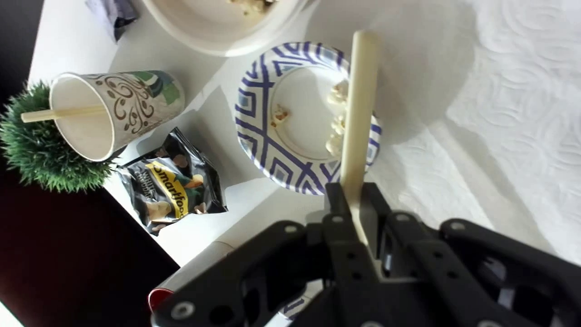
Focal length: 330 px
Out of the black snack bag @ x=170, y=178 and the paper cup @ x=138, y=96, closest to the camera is the paper cup.
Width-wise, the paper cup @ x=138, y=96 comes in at 80 mm.
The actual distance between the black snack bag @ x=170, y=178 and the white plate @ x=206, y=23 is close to 208 mm.
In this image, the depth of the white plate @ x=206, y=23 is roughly 353 mm.
